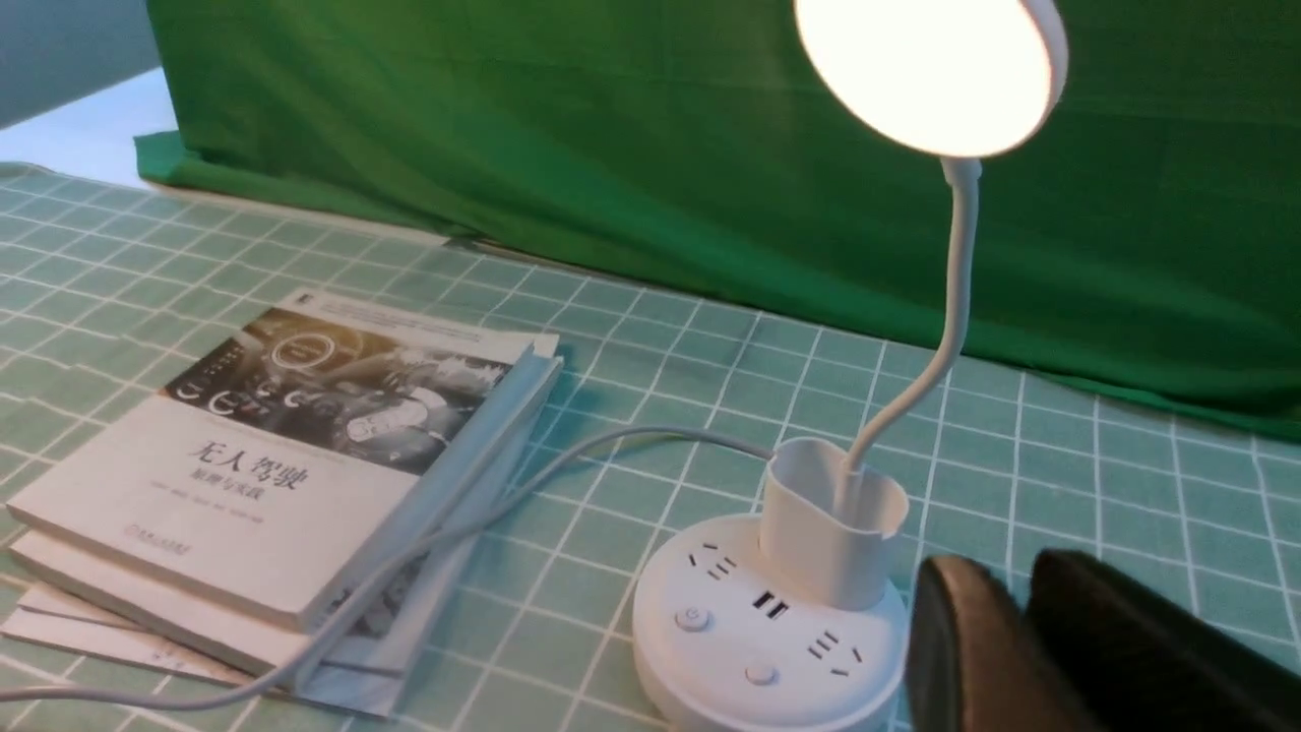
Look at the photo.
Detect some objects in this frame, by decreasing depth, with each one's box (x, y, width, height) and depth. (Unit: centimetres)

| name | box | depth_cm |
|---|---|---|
| green curtain | [138, 0, 1163, 439] | 58.3 |
| book | [11, 336, 550, 353] | 52.2 |
| book | [8, 291, 546, 339] | 50.2 |
| book | [0, 537, 477, 183] | 46.7 |
| white desk lamp | [633, 0, 435, 732] | 44.2 |

